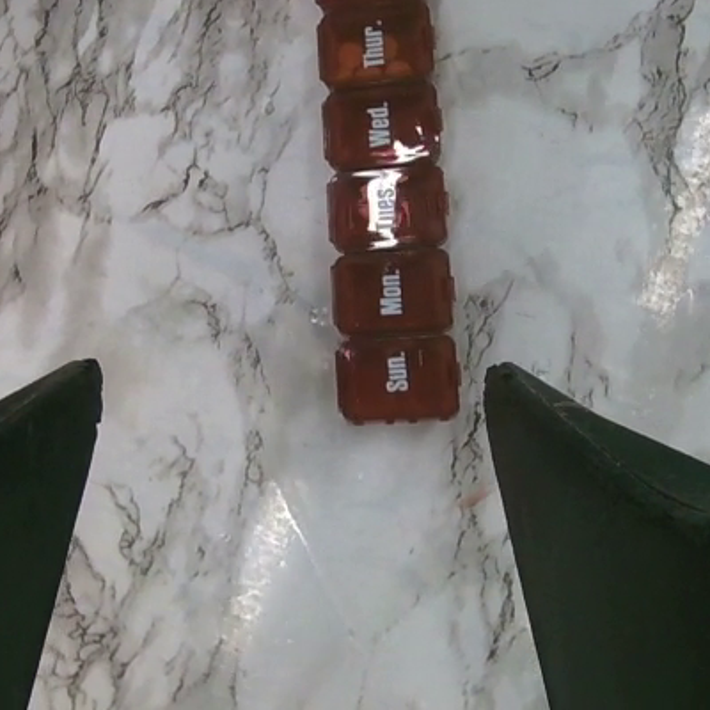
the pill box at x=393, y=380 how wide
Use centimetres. 2.6 cm
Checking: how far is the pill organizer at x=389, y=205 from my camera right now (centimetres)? 23.2 cm
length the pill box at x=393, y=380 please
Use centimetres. 3.9 cm
